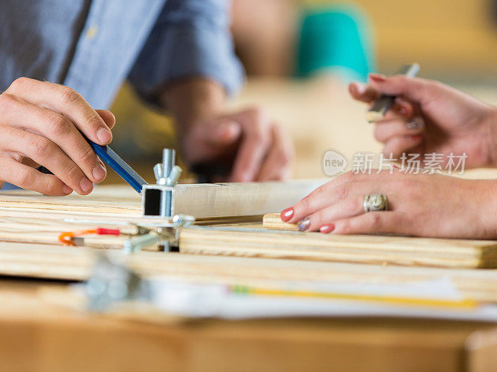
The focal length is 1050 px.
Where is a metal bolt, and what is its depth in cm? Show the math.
Pixel: (166, 174)
Edges: (165, 216), (168, 149)
Size in the image = sqrt((168 - 165)**2 + (216 - 149)**2) = 67 px
True size ~ 5.4 cm
Depth = focal length * true size / size in the image = 1050 * 5.4 / 67 = 84.6 cm
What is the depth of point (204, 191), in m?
0.888
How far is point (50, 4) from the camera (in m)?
1.249
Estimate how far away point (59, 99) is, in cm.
86.9
